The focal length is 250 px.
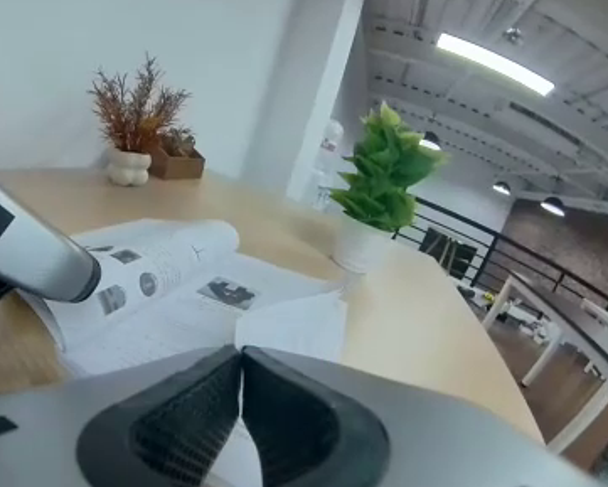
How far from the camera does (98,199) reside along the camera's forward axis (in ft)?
1.17

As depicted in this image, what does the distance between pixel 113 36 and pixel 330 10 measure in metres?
1.30

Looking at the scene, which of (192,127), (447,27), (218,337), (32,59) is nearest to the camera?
(218,337)

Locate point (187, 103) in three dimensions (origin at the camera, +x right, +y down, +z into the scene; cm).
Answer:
(-39.7, -50.1, 76.1)

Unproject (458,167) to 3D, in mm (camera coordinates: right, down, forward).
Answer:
(2957, -1347, 4511)

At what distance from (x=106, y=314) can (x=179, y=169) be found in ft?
2.09

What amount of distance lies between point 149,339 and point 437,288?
60.4 centimetres

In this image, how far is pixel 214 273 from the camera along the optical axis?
0.28m

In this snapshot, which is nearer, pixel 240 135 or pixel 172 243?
pixel 172 243

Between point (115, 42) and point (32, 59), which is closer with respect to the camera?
point (32, 59)

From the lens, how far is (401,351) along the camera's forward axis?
1.005 ft

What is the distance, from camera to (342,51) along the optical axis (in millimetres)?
1452

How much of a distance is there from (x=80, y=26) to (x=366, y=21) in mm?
3433

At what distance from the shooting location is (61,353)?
11.5cm

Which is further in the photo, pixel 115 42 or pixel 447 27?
pixel 447 27

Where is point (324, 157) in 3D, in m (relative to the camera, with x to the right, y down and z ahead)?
(0.187, -0.722, 2.115)

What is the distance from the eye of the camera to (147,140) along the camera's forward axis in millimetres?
464

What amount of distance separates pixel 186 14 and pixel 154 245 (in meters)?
0.81

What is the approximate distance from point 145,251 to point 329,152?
6.928 ft

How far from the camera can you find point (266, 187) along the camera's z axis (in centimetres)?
149.1

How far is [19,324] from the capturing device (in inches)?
4.35

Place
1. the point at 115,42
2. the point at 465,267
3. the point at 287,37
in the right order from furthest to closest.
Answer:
the point at 465,267, the point at 287,37, the point at 115,42

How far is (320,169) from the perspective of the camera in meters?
2.18
